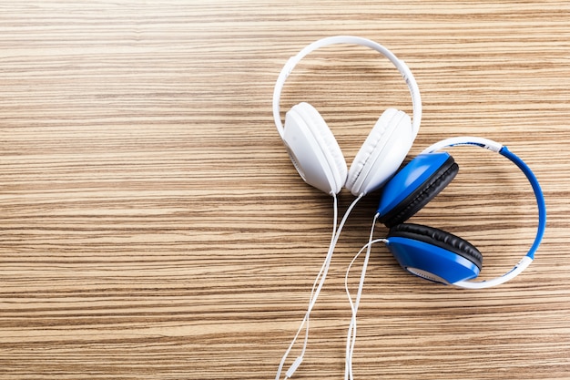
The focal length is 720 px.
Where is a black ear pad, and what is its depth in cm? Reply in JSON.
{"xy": [438, 241], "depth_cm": 72.8}
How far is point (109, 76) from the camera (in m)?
0.846
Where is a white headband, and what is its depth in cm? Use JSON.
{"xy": [348, 41], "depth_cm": 80.6}
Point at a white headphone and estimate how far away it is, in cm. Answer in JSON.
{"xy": [324, 145], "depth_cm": 74.1}
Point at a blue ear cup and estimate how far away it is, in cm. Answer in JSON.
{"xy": [433, 253], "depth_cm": 72.0}
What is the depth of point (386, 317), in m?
0.795
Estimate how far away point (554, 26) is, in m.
0.874
